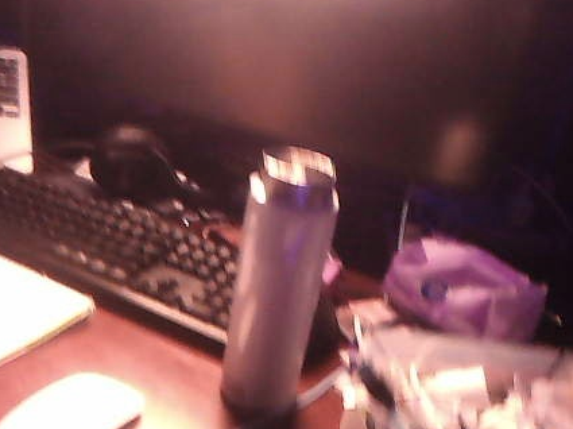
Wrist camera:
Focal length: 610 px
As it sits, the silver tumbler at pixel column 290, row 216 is twenty centimetres tall.
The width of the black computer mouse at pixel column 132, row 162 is nine centimetres.
